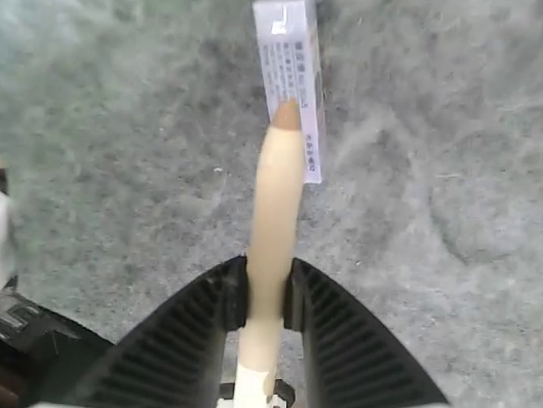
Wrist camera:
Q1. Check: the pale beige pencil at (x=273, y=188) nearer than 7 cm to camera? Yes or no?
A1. no

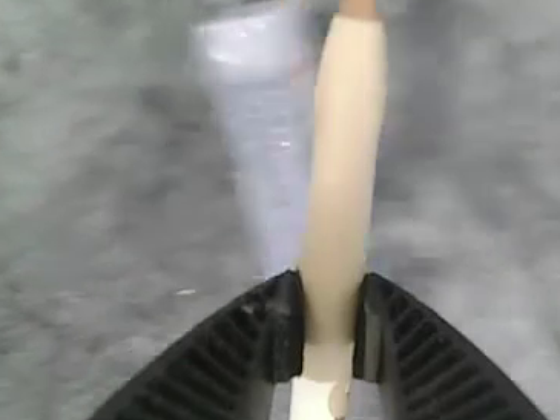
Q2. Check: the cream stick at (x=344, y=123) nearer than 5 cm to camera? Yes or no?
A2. no

